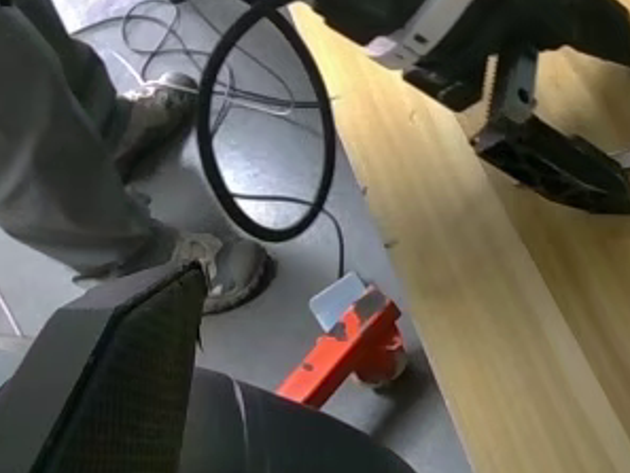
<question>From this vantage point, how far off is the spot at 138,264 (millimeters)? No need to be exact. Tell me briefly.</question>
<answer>Roughly 1141 mm.</answer>
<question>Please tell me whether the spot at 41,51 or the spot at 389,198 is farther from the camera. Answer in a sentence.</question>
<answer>My answer is the spot at 41,51.</answer>
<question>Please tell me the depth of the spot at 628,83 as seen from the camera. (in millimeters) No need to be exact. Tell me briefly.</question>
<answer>About 352 mm from the camera.</answer>
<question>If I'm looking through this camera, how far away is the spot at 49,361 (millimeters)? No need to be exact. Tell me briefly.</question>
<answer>Roughly 78 mm from the viewpoint.</answer>
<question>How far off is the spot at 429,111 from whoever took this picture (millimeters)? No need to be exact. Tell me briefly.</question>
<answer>391 mm, roughly.</answer>
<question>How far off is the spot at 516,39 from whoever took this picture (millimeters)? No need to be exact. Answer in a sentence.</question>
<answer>It's roughly 288 mm from the lens.</answer>
